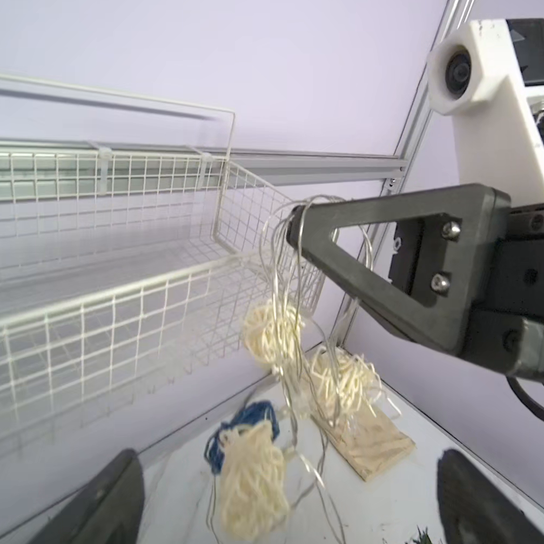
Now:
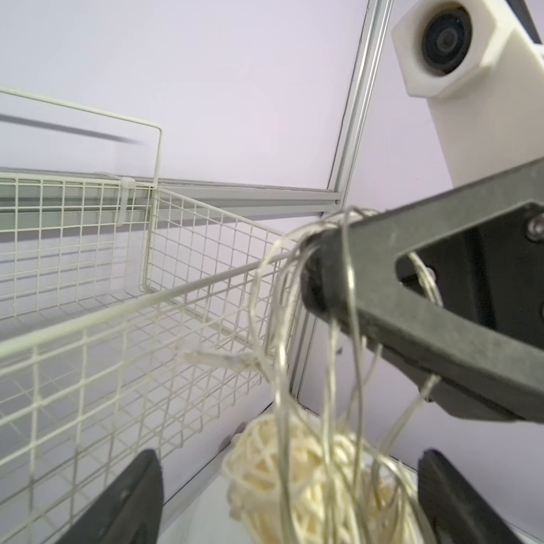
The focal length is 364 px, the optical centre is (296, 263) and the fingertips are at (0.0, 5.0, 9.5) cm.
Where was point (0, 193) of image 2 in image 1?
[120, 165]
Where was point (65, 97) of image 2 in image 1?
[164, 96]
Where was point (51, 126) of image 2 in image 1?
[155, 111]
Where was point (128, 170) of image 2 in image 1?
[208, 142]
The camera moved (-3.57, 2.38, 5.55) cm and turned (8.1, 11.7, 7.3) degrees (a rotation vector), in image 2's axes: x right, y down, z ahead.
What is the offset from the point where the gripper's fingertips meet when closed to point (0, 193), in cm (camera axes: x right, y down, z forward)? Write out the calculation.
In image 1: (120, 165)
Lens distortion: small, but non-square pixels can throw off triangulation
Depth by eye ≈ 19.0 cm
Right of the camera ≈ -15.5 cm
Down from the camera ≈ -3.4 cm
Offset = (right, down, depth) - fingertips = (-15.5, -3.4, 19.0) - (0.0, 5.0, 9.5) = (-15.5, -8.4, 9.5) cm
Between the fingers? no
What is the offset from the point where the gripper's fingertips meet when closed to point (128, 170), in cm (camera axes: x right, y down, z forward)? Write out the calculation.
In image 1: (208, 142)
Lens distortion: small, but non-square pixels can throw off triangulation
Depth by eye ≈ 28.4 cm
Right of the camera ≈ -13.1 cm
Down from the camera ≈ -6.7 cm
Offset = (right, down, depth) - fingertips = (-13.1, -6.7, 28.4) - (0.0, 5.0, 9.5) = (-13.1, -11.7, 18.9) cm
Between the fingers? no
